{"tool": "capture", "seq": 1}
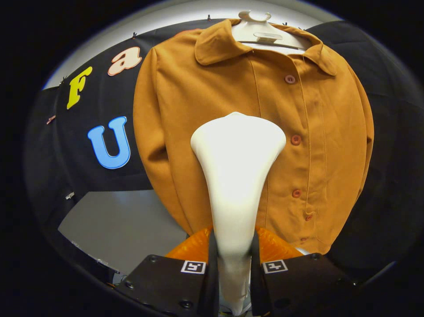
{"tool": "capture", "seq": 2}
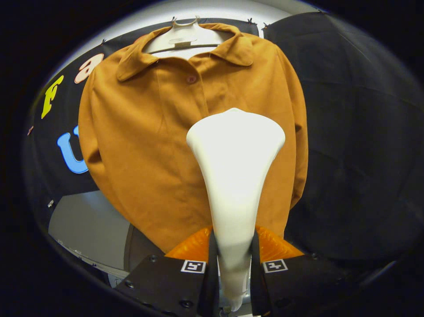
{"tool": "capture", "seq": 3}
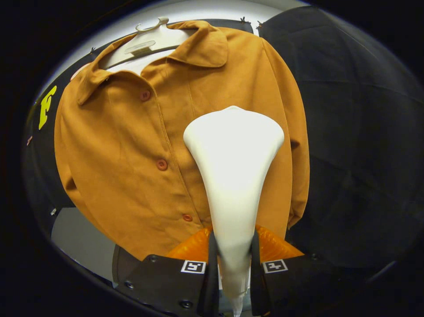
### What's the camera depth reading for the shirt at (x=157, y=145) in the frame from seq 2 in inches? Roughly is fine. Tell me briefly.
Roughly 9 in from the viewpoint.

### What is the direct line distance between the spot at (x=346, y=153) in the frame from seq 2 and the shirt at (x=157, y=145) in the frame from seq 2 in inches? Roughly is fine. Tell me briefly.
27 in or so.

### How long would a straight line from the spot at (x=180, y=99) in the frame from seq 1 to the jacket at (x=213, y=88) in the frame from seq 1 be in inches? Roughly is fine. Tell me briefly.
roughly 2 in

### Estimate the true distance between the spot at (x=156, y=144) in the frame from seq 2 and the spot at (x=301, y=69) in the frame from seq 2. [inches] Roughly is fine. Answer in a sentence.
That's roughly 32 in.

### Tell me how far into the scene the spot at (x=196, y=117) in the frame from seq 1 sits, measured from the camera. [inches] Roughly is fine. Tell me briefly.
8 in or so.

